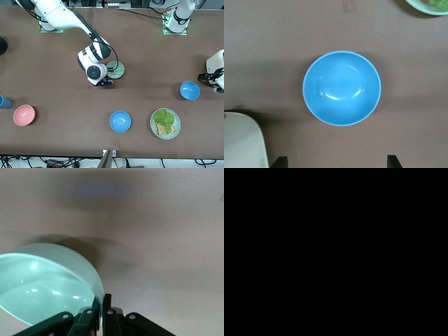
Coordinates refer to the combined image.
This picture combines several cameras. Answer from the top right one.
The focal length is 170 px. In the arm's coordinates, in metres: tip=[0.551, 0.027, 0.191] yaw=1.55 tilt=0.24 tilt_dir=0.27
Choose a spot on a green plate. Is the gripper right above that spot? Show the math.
Green plate: pixel (414, 2)
Going straight down, the gripper lands at: (337, 97)
Offset right in the image ≈ 0.138 m
Offset up in the image ≈ 0.168 m
Image right, in the arm's axes = (cos(yaw), sin(yaw)) = (cos(1.55), sin(1.55)) = (0.021, 1.000)
Image up, in the arm's axes = (-sin(yaw), cos(yaw)) = (-1.000, 0.021)
Move = offset right × image right + offset up × image up = 0.138 × (0.021, 1.000) + 0.168 × (-1.000, 0.021) = (-0.165, 0.142) m
Target = tip + move = (0.551, 0.027) + (-0.165, 0.142) = (0.386, 0.169) m
Length of the move = √((-0.165)² + 0.142²) = 0.218 m
Lined up (within 0.02 m)? 0.218 ≥ 0.02, so no
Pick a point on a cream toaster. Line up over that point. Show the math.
Cream toaster: pixel (233, 151)
Going straight down, the gripper lands at: (337, 97)
Offset right in the image ≈ -0.167 m
Offset up in the image ≈ -0.053 m
Image right, in the arm's axes = (cos(yaw), sin(yaw)) = (cos(1.55), sin(1.55)) = (0.021, 1.000)
Image up, in the arm's axes = (-sin(yaw), cos(yaw)) = (-1.000, 0.021)
Move = offset right × image right + offset up × image up = -0.167 × (0.021, 1.000) + (-0.053) × (-1.000, 0.021) = (0.049, -0.168) m
Target = tip + move = (0.551, 0.027) + (0.049, -0.168) = (0.600, -0.141) m
Length of the move = √(0.049² + (-0.168)²) = 0.175 m
Lined up to begin with (within 0.02 m)? 0.175 ≥ 0.02, so no
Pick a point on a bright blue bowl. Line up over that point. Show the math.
Bright blue bowl: pixel (341, 88)
Going straight down, the gripper lands at: (337, 97)
Offset right in the image ≈ 0.010 m
Offset up in the image ≈ 0.019 m
Image right, in the arm's axes = (cos(yaw), sin(yaw)) = (cos(1.55), sin(1.55)) = (0.021, 1.000)
Image up, in the arm's axes = (-sin(yaw), cos(yaw)) = (-1.000, 0.021)
Move = offset right × image right + offset up × image up = 0.010 × (0.021, 1.000) + 0.019 × (-1.000, 0.021) = (-0.019, 0.010) m
Target = tip + move = (0.551, 0.027) + (-0.019, 0.010) = (0.532, 0.037) m
Length of the move = √((-0.019)² + 0.010²) = 0.021 m
Lined up to begin with (within 0.02 m)? 0.021 ≥ 0.02, so no
